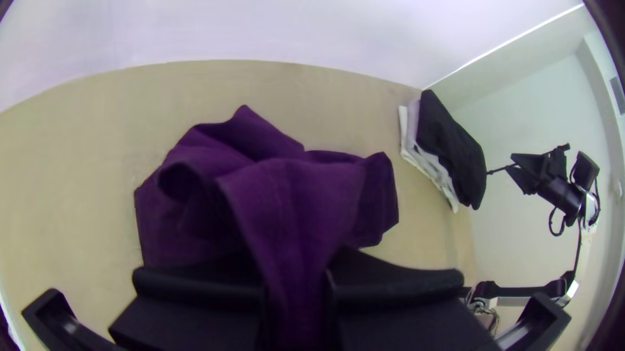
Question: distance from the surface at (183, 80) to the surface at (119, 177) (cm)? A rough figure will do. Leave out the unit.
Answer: 16

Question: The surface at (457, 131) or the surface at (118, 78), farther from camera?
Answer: surface at (457, 131)

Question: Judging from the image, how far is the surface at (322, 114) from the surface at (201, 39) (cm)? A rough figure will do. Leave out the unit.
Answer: 30

